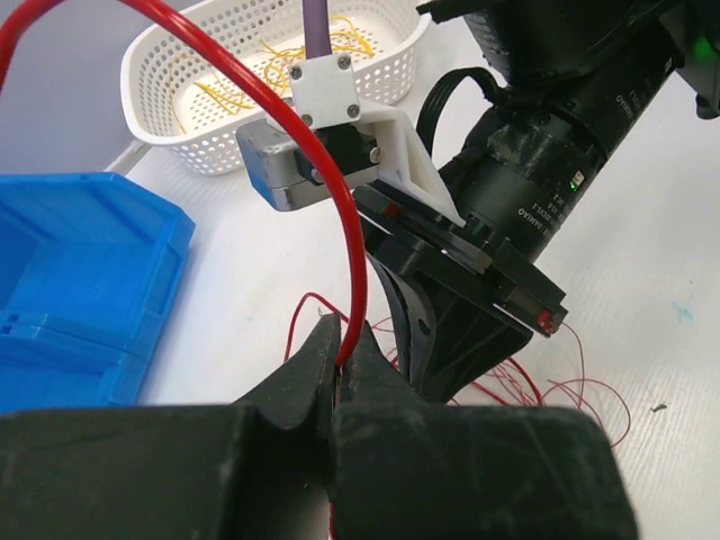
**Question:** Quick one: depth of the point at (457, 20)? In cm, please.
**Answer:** 57.8 centimeters

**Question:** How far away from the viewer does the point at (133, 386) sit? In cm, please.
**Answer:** 38.9 centimeters

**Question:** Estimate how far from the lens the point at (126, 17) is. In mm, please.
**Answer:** 537 millimeters

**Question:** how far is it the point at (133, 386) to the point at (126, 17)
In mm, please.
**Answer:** 451 millimeters

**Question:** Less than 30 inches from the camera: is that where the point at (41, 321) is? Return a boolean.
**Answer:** true

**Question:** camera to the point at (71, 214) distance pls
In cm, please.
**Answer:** 46.8 centimeters

